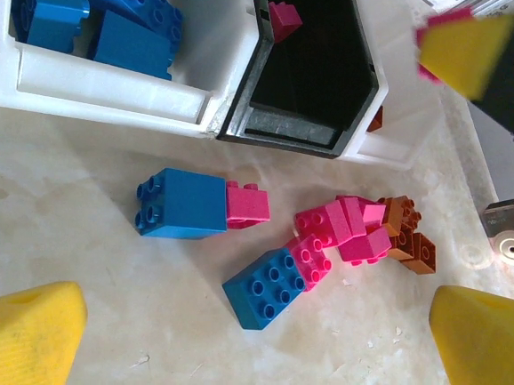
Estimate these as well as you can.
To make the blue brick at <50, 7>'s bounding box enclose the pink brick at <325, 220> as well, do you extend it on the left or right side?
right
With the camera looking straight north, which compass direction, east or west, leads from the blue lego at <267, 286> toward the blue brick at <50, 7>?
west
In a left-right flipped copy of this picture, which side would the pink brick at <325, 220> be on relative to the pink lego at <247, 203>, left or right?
left
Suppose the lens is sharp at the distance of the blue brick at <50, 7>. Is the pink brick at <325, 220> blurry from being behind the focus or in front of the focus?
behind the focus
